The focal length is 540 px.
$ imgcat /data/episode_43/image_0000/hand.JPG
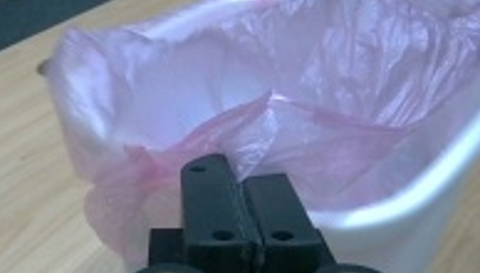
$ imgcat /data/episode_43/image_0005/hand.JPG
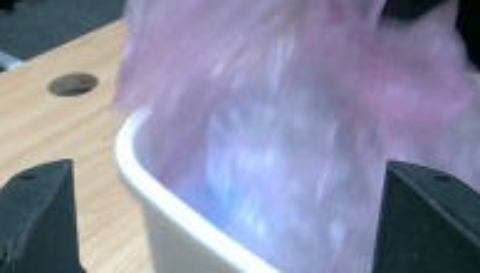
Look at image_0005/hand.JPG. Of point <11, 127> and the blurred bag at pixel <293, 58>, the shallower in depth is the blurred bag at pixel <293, 58>.
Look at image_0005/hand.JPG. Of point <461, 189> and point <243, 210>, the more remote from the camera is point <243, 210>.
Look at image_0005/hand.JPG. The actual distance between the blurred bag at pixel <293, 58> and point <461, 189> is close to 7.9 centimetres.
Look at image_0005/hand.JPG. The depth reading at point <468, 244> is 8.0 centimetres.
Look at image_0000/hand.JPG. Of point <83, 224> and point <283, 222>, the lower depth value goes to point <283, 222>.
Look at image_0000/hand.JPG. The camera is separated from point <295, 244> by 8.2 centimetres.
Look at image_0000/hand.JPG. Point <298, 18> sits 17.4 centimetres from the camera.
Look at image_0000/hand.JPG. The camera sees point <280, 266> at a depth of 8.2 centimetres.
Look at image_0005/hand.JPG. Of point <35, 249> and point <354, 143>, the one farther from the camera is point <354, 143>.
